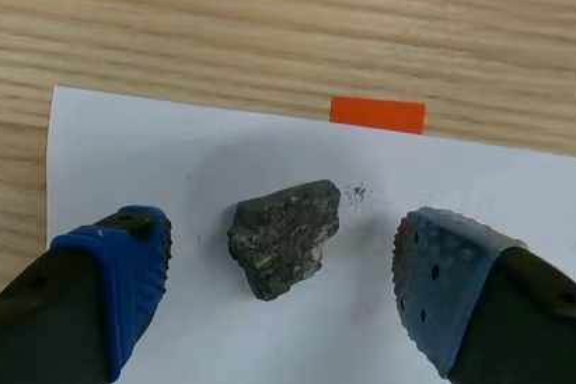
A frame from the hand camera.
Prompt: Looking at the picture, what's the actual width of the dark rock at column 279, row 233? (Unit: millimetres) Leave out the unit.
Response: 25

